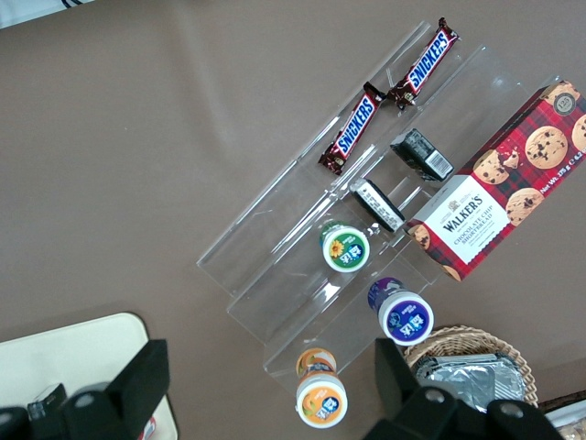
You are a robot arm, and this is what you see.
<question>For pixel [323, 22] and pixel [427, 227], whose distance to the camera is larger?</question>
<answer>pixel [323, 22]</answer>
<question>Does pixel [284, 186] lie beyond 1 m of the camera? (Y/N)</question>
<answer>N</answer>
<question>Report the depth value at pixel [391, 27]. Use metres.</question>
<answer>0.545 m</answer>
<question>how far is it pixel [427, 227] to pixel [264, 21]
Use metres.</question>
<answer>0.383 m</answer>
